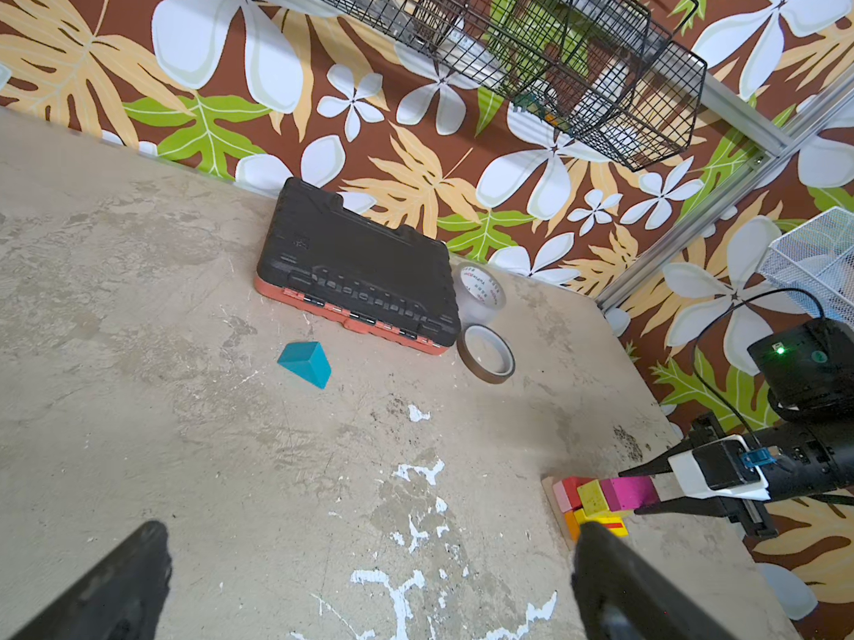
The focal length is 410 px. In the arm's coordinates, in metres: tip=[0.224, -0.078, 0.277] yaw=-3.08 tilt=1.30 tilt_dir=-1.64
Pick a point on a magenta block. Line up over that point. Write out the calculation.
Magenta block: pixel (628, 492)
Where the gripper would land: below the image
Gap right in the image ~ 0.378 m
Gap up in the image ~ 0.149 m
Image right, in the arm's axes = (cos(yaw), sin(yaw)) = (cos(-3.08), sin(-3.08)) = (-0.998, -0.062)
Image up, in the arm's axes = (-sin(yaw), cos(yaw)) = (0.062, -0.998)
Move = gap right * image right + gap up * image up = 0.378 * (-0.998, -0.062) + 0.149 * (0.062, -0.998) = (-0.368, -0.172) m
Goal = tip + move = (0.224, -0.078) + (-0.368, -0.172) = (-0.144, -0.250) m
Length of the move = sqrt((-0.368)**2 + (-0.172)**2) = 0.406 m
Lined up to begin with (within 0.02 m)? 0.406 >= 0.02, so no
